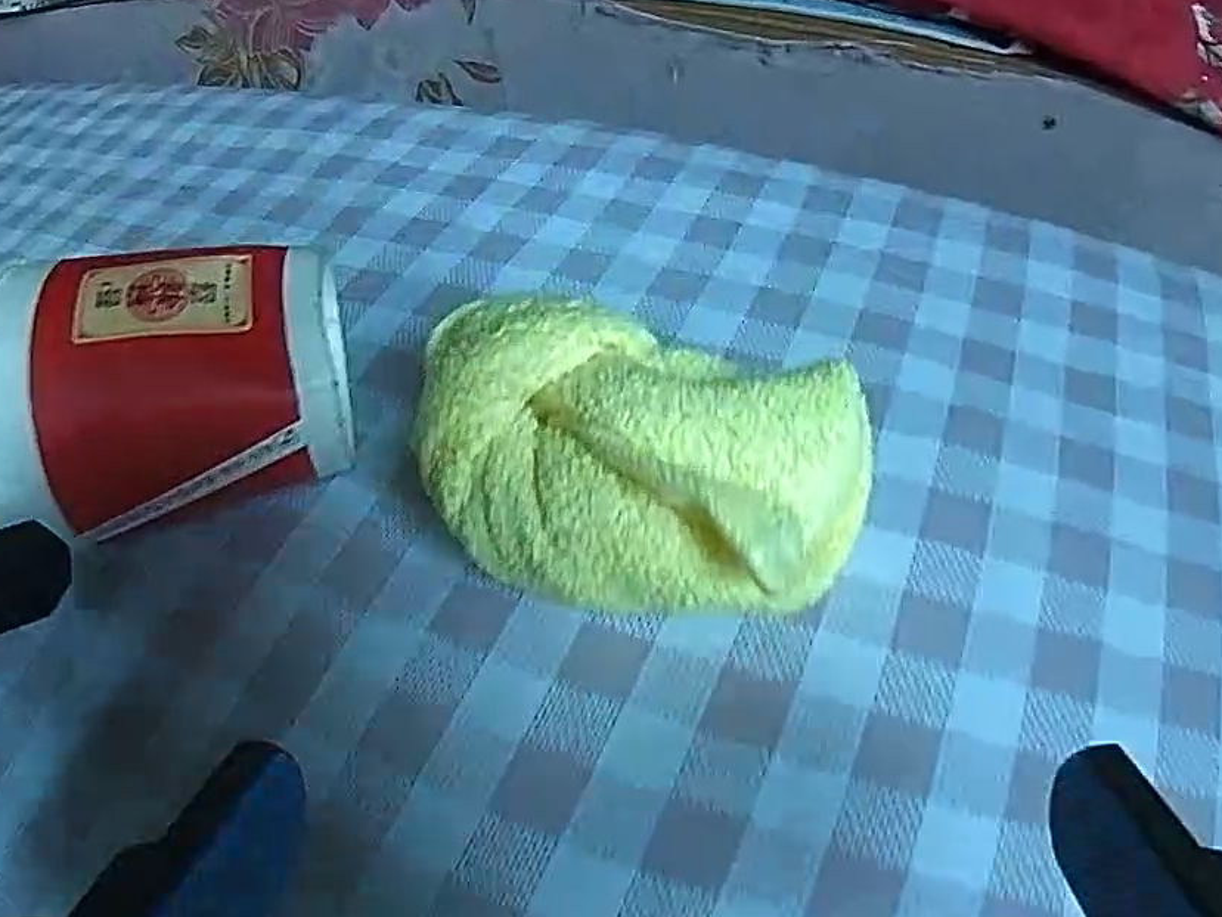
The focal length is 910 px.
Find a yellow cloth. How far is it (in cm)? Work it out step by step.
Pixel: (602, 465)
Edges: (604, 609), (665, 347)
Span in pixels = √((665 − 604)² + (609 − 347)²) = 269 px
True span ≈ 4.9 cm
Distance = focal length × true span / span in pixels = 910 × 4.9 / 269 = 16.6 cm
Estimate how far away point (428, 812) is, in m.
0.15
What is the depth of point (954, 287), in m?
0.25
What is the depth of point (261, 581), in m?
0.18
